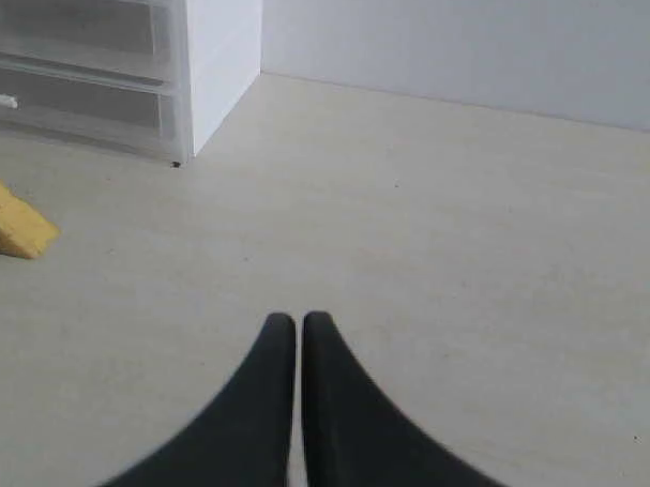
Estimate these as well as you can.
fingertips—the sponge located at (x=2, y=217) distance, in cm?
32.7 cm
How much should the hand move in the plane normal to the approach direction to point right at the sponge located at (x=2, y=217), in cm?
20.7 cm left / 6.3 cm down
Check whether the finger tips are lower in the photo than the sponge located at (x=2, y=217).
yes
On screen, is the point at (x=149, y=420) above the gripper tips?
no
